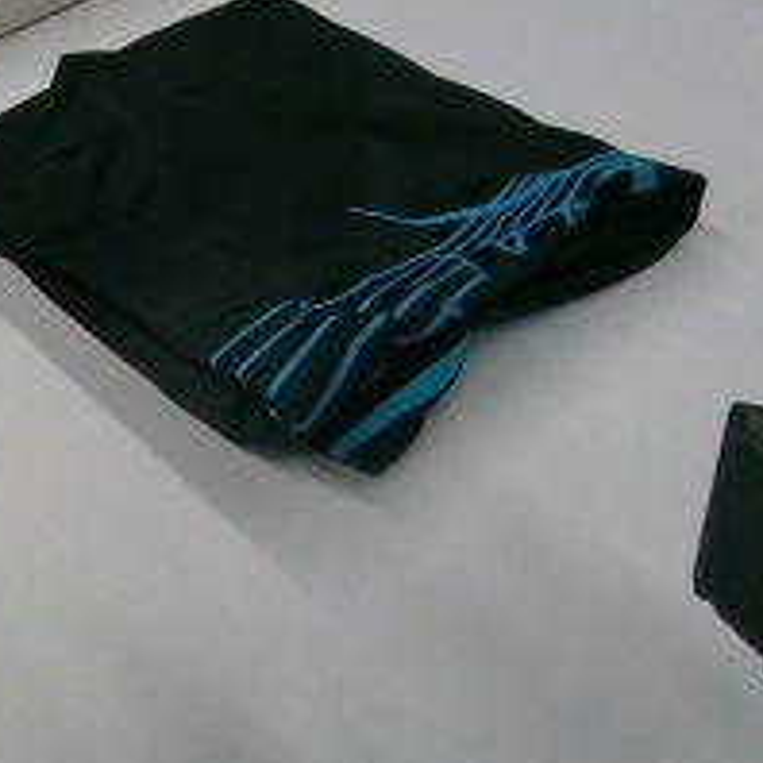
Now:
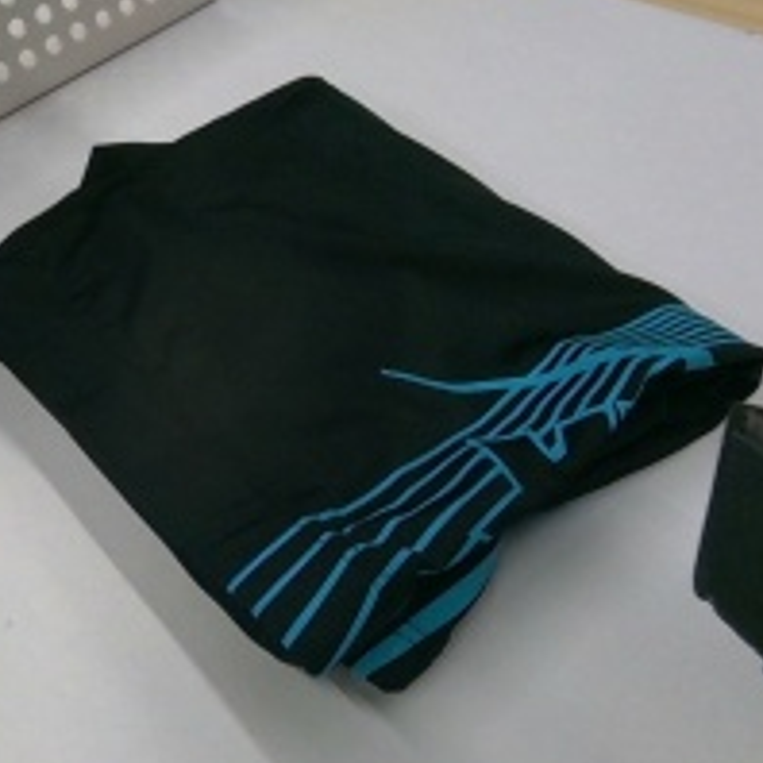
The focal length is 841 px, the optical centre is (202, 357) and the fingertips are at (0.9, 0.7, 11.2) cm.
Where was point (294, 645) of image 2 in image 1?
[278, 394]
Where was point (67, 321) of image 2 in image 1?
[42, 177]
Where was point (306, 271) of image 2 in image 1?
[271, 136]
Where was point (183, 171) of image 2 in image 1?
[151, 61]
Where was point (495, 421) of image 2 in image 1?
[459, 241]
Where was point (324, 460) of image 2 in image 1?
[298, 272]
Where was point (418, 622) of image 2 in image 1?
[394, 402]
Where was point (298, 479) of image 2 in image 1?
[275, 285]
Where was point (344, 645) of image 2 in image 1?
[327, 396]
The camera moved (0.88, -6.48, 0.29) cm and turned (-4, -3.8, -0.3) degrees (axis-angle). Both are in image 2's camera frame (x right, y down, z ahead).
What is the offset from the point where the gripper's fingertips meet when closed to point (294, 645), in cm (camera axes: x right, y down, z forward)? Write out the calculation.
Match in image 1: (278, 394)
Lens distortion: small
Without the rotation = (278, 394) rotated by (4, 3.8, 0.3) degrees = (335, 336)
Parallax in y = 336 - 645 = -309 px
Pixels from centre = 336 - 357 = -21 px
Depth = (focal length * move down - pixels from centre * move ahead) / parallax = (841 * (-6.48) - (-21) * 0.29) / (-309) = (-5449.68 - (-6.09)) / (-309) = -5443.59 / (-309) = 17.6 cm
Right of the camera = (x - centre x) * depth / focal length = (294 - 202) * 17.6 / 841 = 1.9 cm
Down from the camera = (y - centre y) * depth / focal length = (645 - 357) * 17.6 / 841 = 6.0 cm
Offset = (right, down, depth) - fingertips = (1.9, 6.0, 17.6) - (0.9, 0.7, 11.2) = (1.0, 5.3, 6.4) cm
Between the fingers? no
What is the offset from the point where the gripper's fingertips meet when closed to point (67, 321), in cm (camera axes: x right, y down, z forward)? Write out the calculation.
Match in image 1: (42, 177)
Lens distortion: small
Without the rotation = (42, 177) rotated by (4, 3.8, 0.3) degrees = (98, 116)
Parallax in y = 116 - 321 = -205 px
Pixels from centre = 116 - 357 = -241 px
Depth = (focal length * move down - pixels from centre * move ahead) / parallax = (841 * (-6.48) - (-241) * 0.29) / (-205) = (-5449.68 - (-69.89)) / (-205) = -5379.79 / (-205) = 26.2 cm
Right of the camera = (x - centre x) * depth / focal length = (67 - 202) * 26.2 / 841 = -4.2 cm
Down from the camera = (y - centre y) * depth / focal length = (321 - 357) * 26.2 / 841 = -1.1 cm
Offset = (right, down, depth) - fingertips = (-4.2, -1.1, 26.2) - (0.9, 0.7, 11.2) = (-5.1, -1.8, 15.0) cm
Between the fingers? no
